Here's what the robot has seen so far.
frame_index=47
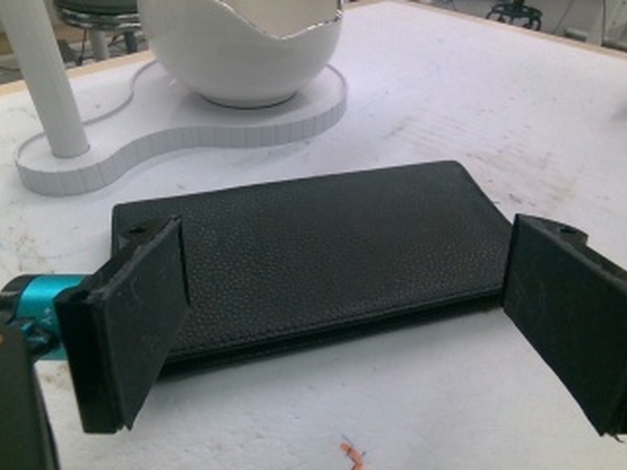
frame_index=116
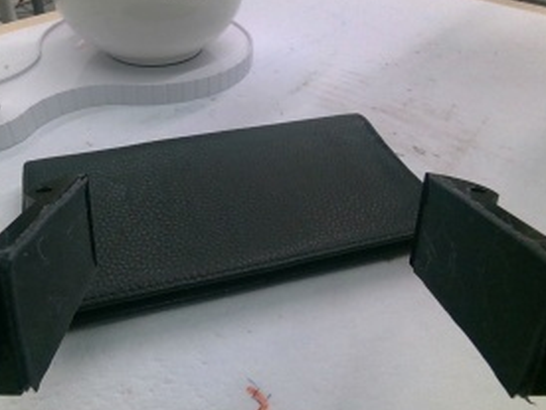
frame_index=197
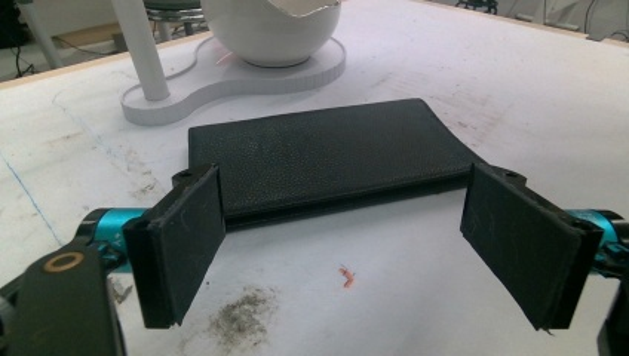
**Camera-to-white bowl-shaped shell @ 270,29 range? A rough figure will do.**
28 cm

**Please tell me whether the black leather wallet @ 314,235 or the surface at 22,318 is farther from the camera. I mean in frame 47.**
the black leather wallet @ 314,235

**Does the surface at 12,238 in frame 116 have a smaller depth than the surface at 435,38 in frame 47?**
yes

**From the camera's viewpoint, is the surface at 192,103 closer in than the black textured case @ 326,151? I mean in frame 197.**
no

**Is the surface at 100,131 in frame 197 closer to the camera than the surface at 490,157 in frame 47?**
yes

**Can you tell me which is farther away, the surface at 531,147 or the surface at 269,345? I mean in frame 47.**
the surface at 531,147

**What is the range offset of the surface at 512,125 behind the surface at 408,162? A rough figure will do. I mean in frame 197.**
8 cm

